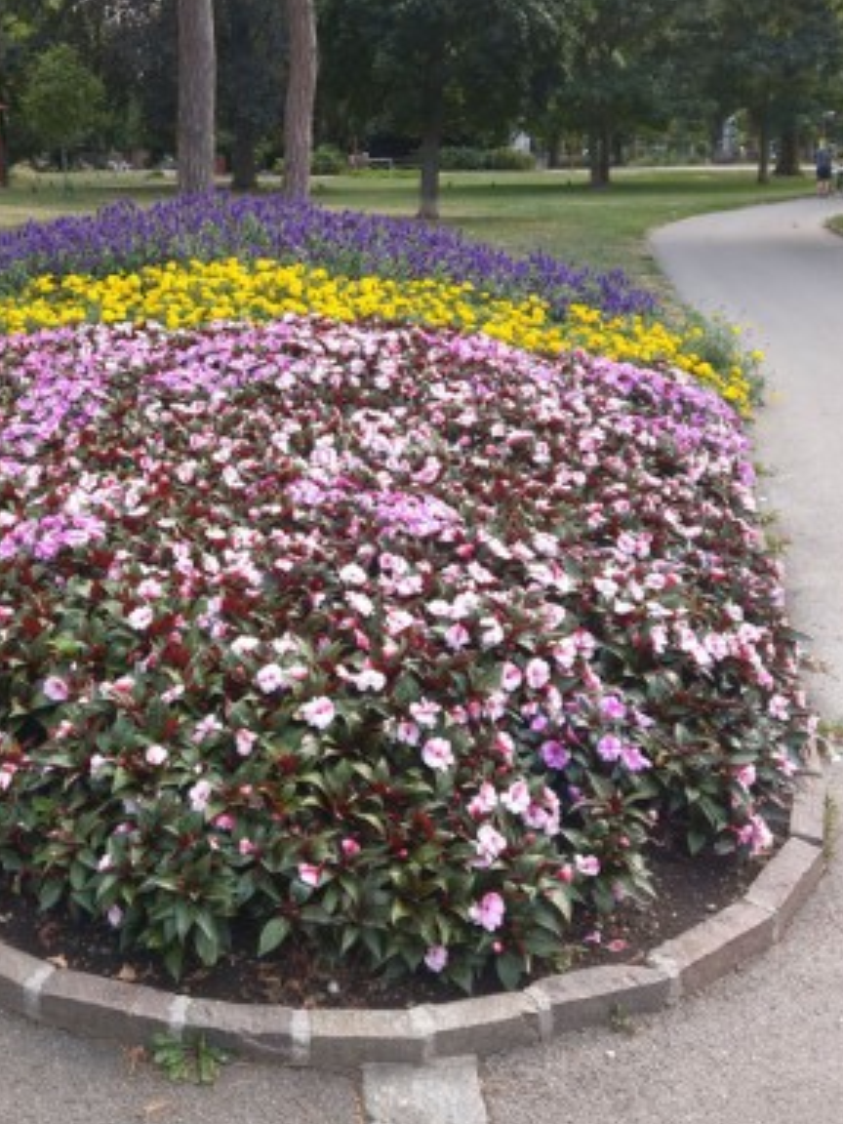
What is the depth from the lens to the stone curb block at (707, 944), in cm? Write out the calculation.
Opposite edges: (666, 975), (772, 914)
Physical size across the view ≈ 28.9 cm
Apparent size = √((772 − 666)² + (975 − 914)²) = 122 px
Focal length ≈ 1350 px
Distance = focal length × physical size ÷ apparent size = 1350 × 28.9 ÷ 122 = 319.8 cm
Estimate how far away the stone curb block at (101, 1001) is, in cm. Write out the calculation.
Opposite edges: (40, 994), (183, 1024)
Physical size across the view ≈ 32.1 cm
Apparent size = √((183 − 40)² + (1024 − 994)²) = 146 px
Distance = focal length × physical size ÷ apparent size = 1350 × 32.1 ÷ 146 = 296.8 cm
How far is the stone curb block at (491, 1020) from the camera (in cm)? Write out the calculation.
Opposite edges: (435, 1035), (549, 1013)
Physical size across the view ≈ 25.3 cm
Apparent size = √((549 − 435)² + (1035 − 1013)²) = 116 px
Distance = focal length × physical size ÷ apparent size = 1350 × 25.3 ÷ 116 = 294.4 cm
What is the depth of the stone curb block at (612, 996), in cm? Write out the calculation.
Opposite edges: (545, 1014), (675, 981)
Physical size across the view ≈ 29.9 cm
Apparent size = √((675 − 545)² + (1014 − 981)²) = 134 px
Distance = focal length × physical size ÷ apparent size = 1350 × 29.9 ÷ 134 = 301.2 cm
